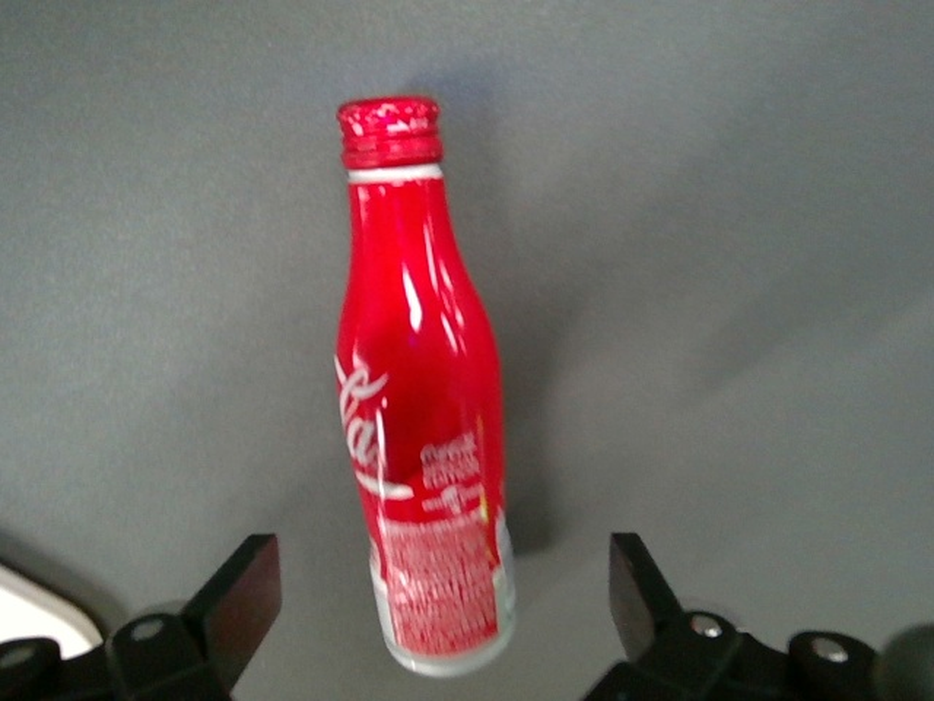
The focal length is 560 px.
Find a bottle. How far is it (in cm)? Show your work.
Pixel: (416, 361)
Opposite edges: (339, 393), (499, 379)
Size in the image = √((499 - 339)² + (393 - 379)²) = 161 px
True size ≈ 4.6 cm
Distance = focal length × true size / size in the image = 560 × 4.6 / 161 = 16.0 cm
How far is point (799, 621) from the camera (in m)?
0.252
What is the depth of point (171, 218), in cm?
18.3
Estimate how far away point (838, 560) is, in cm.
24.1
